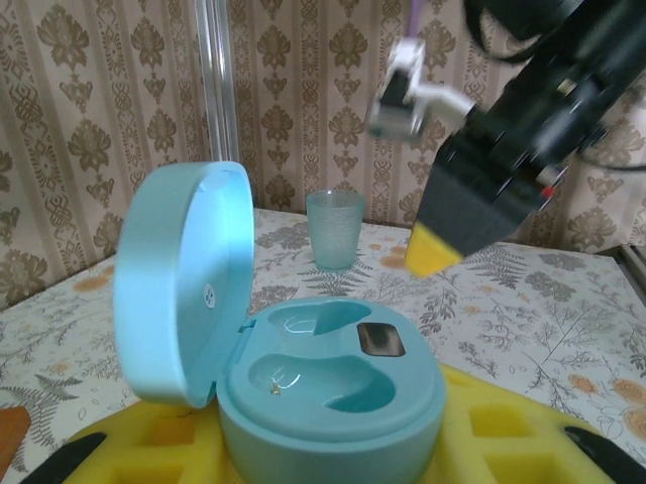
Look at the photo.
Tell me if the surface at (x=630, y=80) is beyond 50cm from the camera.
no
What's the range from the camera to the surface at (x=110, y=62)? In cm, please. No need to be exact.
56cm
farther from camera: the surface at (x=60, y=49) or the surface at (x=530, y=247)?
the surface at (x=530, y=247)
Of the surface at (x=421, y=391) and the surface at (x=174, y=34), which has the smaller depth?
the surface at (x=421, y=391)
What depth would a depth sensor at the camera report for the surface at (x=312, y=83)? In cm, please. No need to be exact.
71cm
